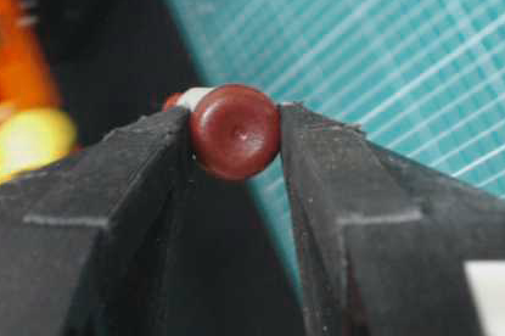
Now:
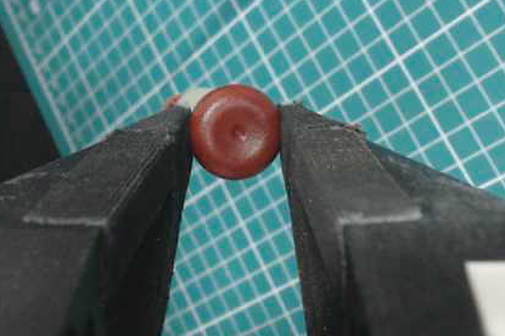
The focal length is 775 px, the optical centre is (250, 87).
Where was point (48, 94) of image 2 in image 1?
[214, 73]
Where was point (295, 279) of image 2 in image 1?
hidden
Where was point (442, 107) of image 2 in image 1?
out of view
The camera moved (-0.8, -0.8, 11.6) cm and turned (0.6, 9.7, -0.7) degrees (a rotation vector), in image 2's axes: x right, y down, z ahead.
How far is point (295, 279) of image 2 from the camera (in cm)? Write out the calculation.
Same point in image 1: hidden, so can't triangulate
Estimated depth ≈ 31.1 cm
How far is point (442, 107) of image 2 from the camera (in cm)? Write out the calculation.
Same point in image 1: out of view, so can't triangulate
Estimated depth ≈ 26.1 cm
